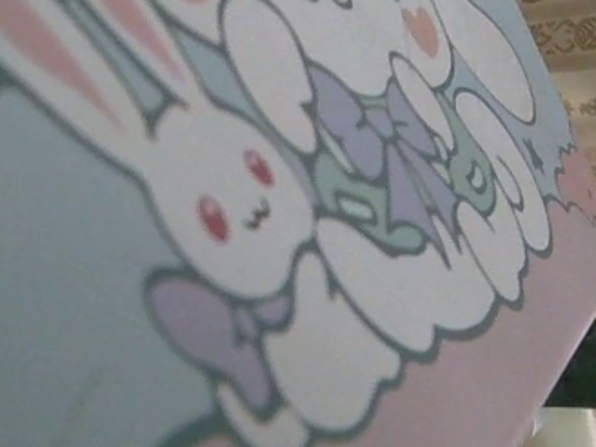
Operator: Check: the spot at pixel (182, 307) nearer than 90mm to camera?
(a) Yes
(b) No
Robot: (a)
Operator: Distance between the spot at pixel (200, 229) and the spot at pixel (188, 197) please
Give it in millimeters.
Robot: 3mm.
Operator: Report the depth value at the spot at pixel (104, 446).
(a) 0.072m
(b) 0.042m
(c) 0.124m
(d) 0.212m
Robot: (b)
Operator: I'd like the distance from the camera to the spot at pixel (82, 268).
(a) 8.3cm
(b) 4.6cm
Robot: (b)
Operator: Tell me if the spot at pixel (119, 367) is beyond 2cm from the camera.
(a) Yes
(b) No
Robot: (a)
